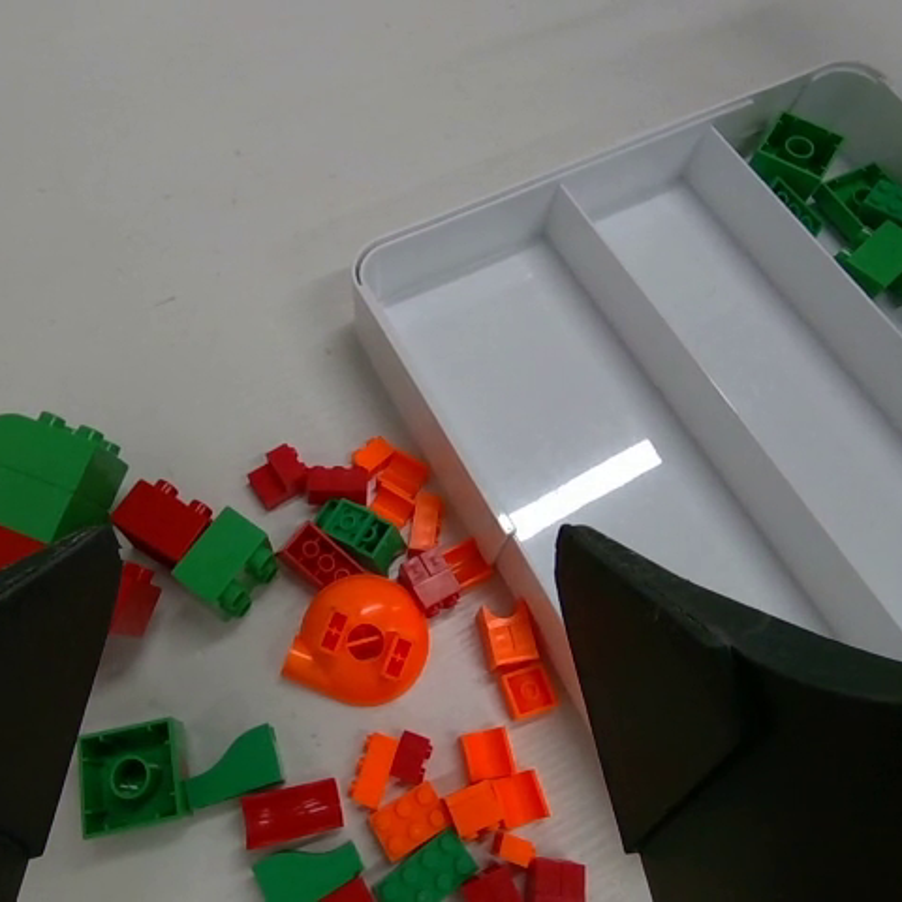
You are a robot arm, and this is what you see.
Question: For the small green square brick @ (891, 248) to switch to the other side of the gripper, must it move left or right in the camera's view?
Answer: Left.

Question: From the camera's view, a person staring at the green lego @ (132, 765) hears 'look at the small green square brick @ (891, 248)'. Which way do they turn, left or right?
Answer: Right.

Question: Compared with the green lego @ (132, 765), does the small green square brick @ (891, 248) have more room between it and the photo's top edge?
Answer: No.

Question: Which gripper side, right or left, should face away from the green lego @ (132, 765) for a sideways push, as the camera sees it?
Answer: Right.

